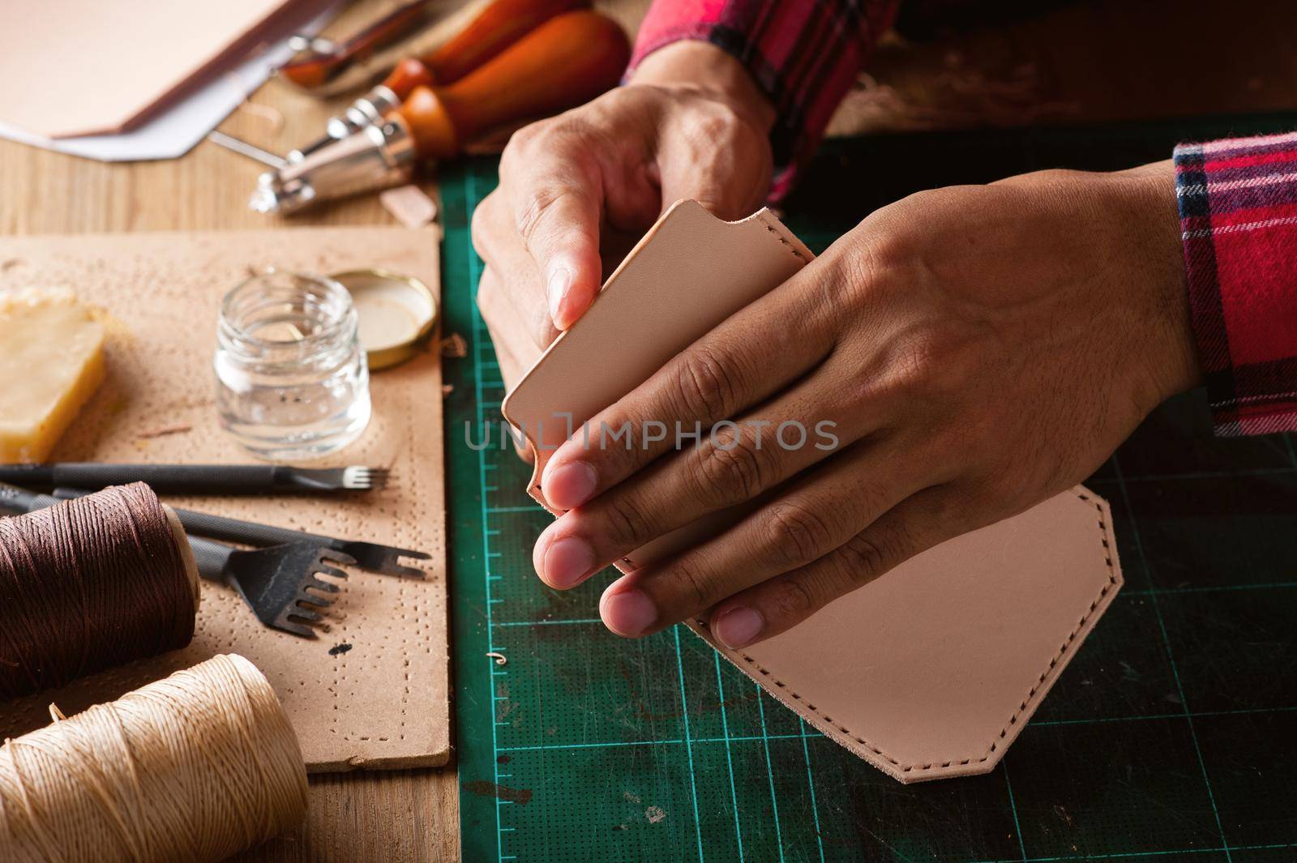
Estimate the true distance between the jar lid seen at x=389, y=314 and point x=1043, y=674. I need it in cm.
From the jar lid seen at x=389, y=314 to point x=1043, y=674 it is 21.3 centimeters.
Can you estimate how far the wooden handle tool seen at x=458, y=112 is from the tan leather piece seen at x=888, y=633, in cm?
The segment joining the tan leather piece seen at x=888, y=633 and the wooden handle tool seen at x=458, y=112 has a length of 23.4 centimeters.
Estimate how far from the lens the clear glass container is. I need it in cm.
The distance between the lens and the clear glass container is 47.7 centimeters.
